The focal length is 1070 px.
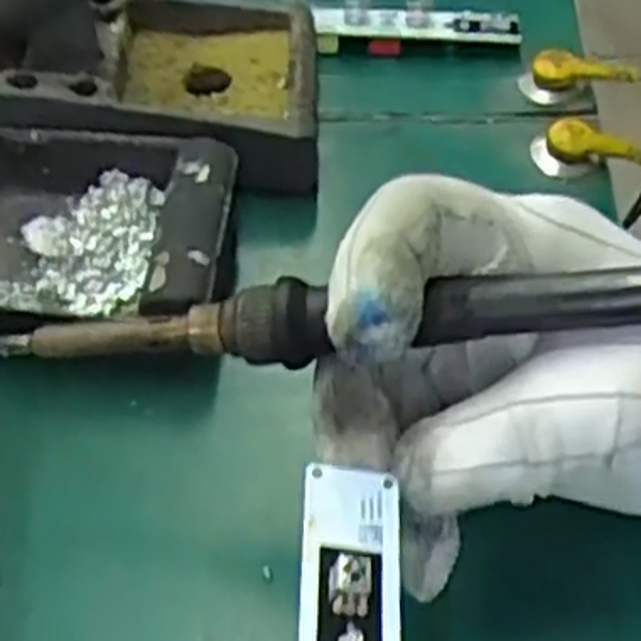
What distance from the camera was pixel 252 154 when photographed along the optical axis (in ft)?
1.233

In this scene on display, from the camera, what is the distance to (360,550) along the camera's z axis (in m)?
0.225

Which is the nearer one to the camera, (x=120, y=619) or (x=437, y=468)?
(x=437, y=468)

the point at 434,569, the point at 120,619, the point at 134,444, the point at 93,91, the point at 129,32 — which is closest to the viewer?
the point at 434,569

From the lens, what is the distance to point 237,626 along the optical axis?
286 millimetres

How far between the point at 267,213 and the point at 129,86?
0.067 meters

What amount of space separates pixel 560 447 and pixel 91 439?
0.151 m

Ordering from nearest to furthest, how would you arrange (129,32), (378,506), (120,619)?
(378,506)
(120,619)
(129,32)

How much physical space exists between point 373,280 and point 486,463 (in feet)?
0.155

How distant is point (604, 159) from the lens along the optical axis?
0.396 metres

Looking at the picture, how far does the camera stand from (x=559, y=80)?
41.5cm

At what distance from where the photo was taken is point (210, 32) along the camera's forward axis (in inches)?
16.54

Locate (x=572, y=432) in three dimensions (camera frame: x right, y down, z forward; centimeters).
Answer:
(5.5, 2.5, 23.4)

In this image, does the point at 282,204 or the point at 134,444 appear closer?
the point at 134,444

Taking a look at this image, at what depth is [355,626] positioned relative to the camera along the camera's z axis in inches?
8.35

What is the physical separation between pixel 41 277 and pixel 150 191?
0.049 metres

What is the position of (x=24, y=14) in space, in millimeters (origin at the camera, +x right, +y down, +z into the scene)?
(-102, -105, 376)

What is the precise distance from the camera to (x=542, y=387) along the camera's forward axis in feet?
0.781

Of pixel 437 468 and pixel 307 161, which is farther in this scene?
pixel 307 161

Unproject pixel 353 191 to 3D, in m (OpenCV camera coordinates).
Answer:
(0.013, -0.050, 0.420)

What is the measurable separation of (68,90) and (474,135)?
0.502 feet

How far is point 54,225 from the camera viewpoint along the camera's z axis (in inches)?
14.65
